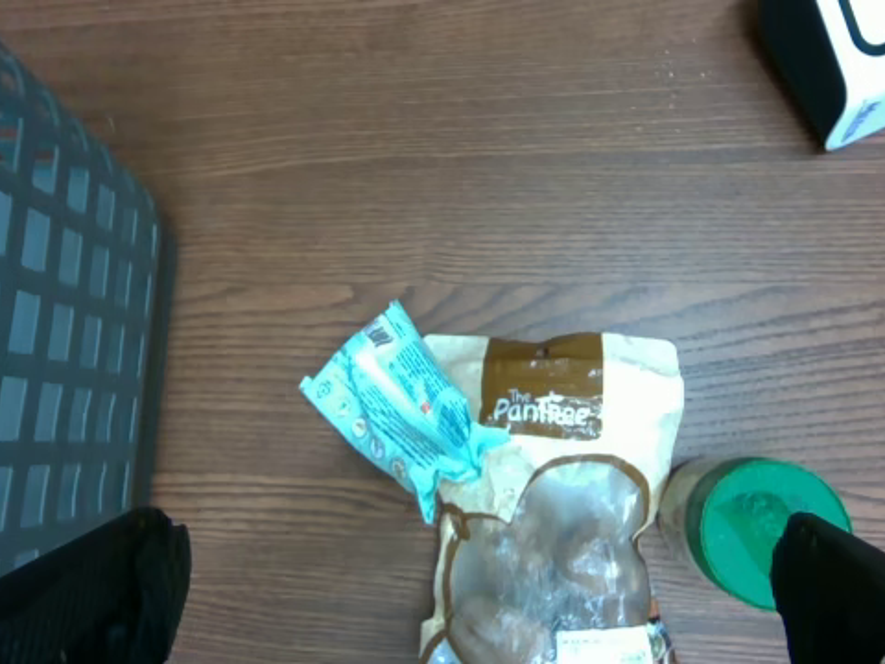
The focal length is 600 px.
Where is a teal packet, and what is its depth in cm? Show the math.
Position in the image: (382, 393)
Endpoints: (363, 455), (447, 380)
Span in the image = sqrt((447 - 363)**2 + (455 - 380)**2) = 113 px
Real span ~ 6.4 cm
Depth = focal length * real span / span in the image = 600 * 6.4 / 113 = 34.0 cm
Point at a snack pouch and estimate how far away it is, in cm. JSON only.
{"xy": [542, 587], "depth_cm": 31.1}
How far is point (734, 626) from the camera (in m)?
0.331
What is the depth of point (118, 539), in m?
0.084
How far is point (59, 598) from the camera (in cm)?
7.3
